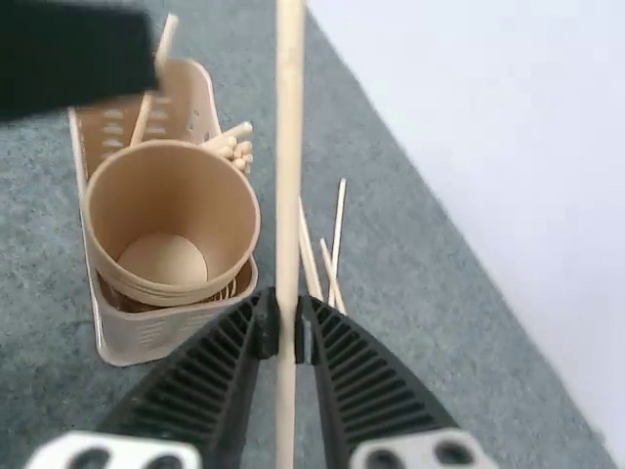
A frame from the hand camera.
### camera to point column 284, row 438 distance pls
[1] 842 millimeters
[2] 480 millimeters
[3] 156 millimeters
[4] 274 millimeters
3

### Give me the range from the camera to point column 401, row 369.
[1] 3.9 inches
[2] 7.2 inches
1

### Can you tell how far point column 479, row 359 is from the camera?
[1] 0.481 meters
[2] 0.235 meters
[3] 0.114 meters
1

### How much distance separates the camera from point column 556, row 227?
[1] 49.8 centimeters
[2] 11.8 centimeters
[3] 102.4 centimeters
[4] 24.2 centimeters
1

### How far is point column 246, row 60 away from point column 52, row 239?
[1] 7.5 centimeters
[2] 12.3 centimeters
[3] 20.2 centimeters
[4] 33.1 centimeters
4

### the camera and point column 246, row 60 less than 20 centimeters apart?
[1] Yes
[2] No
2

